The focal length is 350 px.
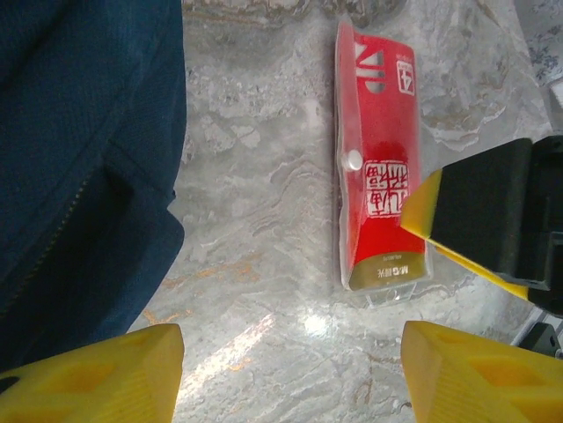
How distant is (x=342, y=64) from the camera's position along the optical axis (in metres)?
0.206

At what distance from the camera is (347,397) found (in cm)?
20.7

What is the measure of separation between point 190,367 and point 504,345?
13.8cm

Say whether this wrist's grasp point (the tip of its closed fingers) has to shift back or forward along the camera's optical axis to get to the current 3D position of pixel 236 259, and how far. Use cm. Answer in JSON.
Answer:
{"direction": "forward", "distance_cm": 8.6}

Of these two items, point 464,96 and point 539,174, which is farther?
point 464,96

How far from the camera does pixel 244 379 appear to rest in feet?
0.582

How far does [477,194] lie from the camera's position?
0.497 ft

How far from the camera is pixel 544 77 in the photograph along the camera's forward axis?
35.3 centimetres

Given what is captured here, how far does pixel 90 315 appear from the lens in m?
0.125

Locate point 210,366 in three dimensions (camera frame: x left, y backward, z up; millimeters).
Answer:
(37, -169, -76)

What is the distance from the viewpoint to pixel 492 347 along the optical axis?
0.238 feet

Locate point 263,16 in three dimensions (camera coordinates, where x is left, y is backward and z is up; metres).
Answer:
(0.013, -0.195, 0.111)

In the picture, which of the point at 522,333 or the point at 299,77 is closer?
the point at 299,77

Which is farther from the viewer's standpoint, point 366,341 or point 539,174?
point 366,341

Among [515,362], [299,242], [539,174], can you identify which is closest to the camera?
[515,362]

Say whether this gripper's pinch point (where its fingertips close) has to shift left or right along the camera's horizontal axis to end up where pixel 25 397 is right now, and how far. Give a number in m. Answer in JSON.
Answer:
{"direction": "left", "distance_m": 0.046}

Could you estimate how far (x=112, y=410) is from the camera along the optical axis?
5.9 centimetres

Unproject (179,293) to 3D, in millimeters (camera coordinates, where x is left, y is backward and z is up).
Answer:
(51, -164, -39)

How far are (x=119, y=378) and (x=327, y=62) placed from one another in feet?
0.672

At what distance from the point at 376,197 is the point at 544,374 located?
16.1 centimetres

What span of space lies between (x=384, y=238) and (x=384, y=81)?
0.103m

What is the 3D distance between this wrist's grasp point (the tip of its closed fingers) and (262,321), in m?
0.095

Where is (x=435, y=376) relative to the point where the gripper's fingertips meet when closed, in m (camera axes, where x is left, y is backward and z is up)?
(-0.031, 0.020, 0.000)

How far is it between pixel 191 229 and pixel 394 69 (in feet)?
0.562

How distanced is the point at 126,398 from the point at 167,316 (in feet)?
0.330

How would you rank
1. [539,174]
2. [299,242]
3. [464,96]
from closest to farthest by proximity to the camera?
[539,174]
[299,242]
[464,96]

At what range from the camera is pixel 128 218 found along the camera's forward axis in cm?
13.7
